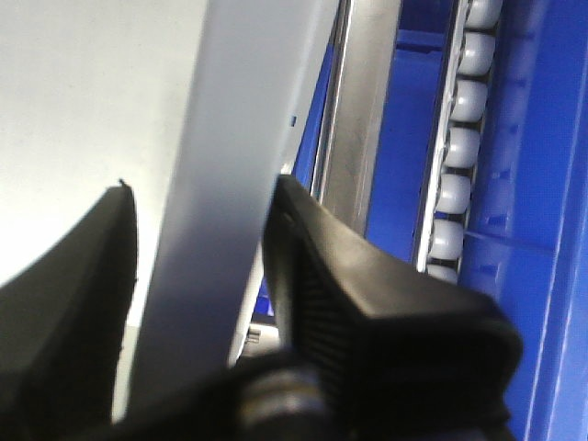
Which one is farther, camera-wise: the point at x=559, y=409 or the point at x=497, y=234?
the point at x=497, y=234
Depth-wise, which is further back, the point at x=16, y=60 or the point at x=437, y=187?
the point at x=437, y=187
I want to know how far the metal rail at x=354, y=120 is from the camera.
about 29.1 cm
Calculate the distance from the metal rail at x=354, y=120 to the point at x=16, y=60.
about 20.9 cm
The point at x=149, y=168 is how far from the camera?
about 28.5 cm
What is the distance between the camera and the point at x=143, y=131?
about 28.4 cm
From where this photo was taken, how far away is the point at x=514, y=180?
about 27.7 cm
